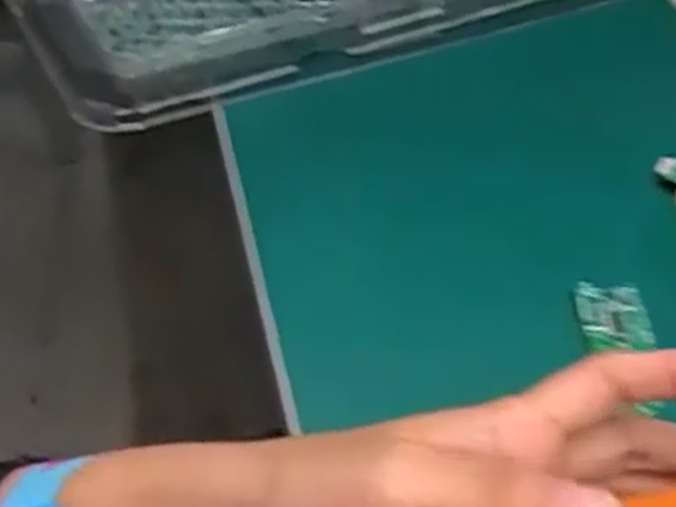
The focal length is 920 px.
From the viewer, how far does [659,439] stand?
269 mm

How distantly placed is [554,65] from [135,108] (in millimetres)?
239

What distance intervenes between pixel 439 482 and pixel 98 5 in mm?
382

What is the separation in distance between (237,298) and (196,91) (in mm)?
1298

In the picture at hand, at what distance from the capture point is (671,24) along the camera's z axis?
52.8 centimetres

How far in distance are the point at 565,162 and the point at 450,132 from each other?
0.256 ft

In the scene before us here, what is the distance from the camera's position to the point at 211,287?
175.5cm

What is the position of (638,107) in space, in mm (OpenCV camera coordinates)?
(177, -86, 533)

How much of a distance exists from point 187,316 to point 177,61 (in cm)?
138.5

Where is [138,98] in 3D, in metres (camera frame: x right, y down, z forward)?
(-0.098, -0.076, 0.454)

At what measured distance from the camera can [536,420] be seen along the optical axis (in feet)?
0.804

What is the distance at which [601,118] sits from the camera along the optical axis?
0.539 meters

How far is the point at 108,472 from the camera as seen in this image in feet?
0.920

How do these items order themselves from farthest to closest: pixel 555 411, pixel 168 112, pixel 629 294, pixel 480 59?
pixel 480 59 → pixel 168 112 → pixel 629 294 → pixel 555 411

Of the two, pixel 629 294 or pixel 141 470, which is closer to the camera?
pixel 141 470

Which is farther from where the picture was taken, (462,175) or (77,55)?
(462,175)

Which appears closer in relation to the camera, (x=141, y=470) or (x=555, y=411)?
(x=555, y=411)

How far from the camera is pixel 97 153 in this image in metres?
1.663

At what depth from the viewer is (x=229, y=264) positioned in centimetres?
168.1

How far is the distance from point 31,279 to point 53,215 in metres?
0.171

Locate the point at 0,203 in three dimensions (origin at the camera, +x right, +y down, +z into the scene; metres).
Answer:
(-0.685, -0.103, 1.898)

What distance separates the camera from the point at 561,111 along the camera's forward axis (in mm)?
535

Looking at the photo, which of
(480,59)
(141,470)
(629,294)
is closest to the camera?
(141,470)
